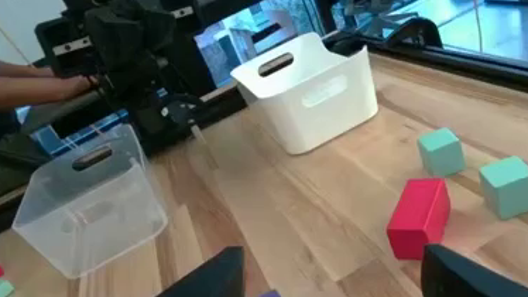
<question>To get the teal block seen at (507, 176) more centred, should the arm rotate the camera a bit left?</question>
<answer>No.</answer>
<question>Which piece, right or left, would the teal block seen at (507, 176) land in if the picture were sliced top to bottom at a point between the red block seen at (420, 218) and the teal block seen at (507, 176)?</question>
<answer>Right.</answer>
